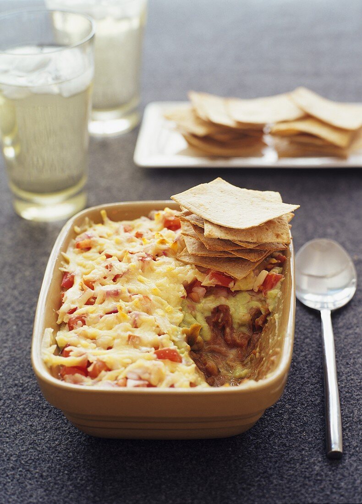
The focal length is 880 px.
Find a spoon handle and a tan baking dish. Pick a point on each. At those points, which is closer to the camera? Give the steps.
Spoon handle: pixel (331, 389), depth ≈ 58.4 cm
Tan baking dish: pixel (161, 402), depth ≈ 50.5 cm
Comparison: 50.5 < 58.4
Closer: tan baking dish
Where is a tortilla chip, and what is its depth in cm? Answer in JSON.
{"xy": [232, 204], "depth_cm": 60.3}
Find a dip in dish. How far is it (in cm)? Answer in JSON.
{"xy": [155, 310], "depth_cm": 56.2}
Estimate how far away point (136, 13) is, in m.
0.847
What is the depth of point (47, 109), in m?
0.720
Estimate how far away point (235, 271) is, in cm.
57.4
